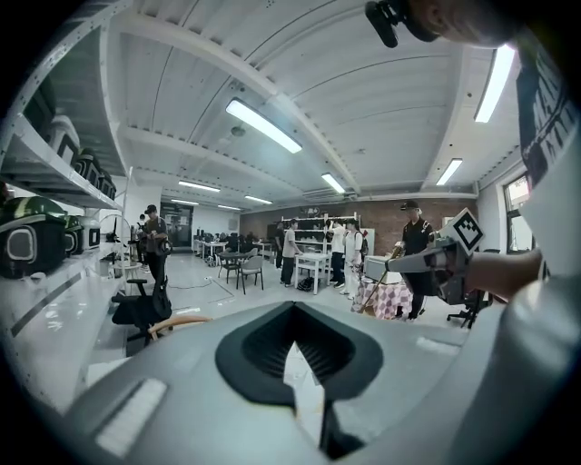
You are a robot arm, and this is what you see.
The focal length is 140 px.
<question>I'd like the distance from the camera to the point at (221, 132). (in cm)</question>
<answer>187.6 cm</answer>
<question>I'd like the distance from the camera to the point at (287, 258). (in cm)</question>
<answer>302.6 cm</answer>
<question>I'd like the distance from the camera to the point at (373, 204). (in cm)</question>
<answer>398.4 cm</answer>
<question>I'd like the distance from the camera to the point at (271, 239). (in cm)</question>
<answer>510.0 cm</answer>
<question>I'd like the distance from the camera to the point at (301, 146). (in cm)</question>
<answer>183.5 cm</answer>
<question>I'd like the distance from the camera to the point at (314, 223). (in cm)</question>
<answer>477.9 cm</answer>
